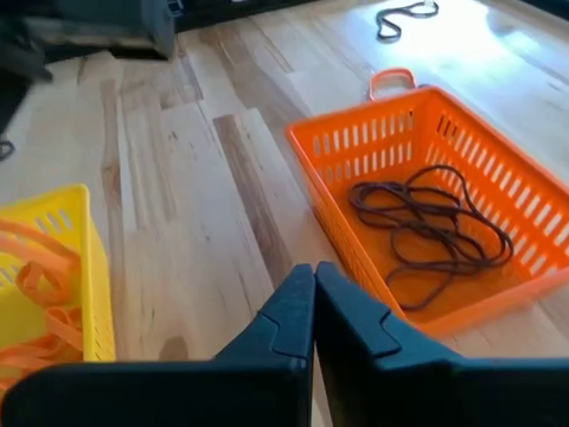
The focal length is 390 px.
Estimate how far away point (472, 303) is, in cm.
21.0
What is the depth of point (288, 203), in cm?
27.9
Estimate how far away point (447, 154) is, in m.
0.260
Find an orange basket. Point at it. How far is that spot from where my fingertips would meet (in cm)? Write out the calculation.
Where the fingertips would meet: pixel (317, 279), depth ≈ 10.9 cm
Orange basket: pixel (371, 142), depth ≈ 26.7 cm
Ahead = object depth − fingertip depth = 26.7 − 10.9 = 15.8 cm
Right of the fingertips ≈ 5.3 cm
Down from the fingertips ≈ -6.8 cm
Straight-line distance = √(ahead² + right² + down²) = √(15.8² + 5.3² + (-6.8)²) = 18.0 cm
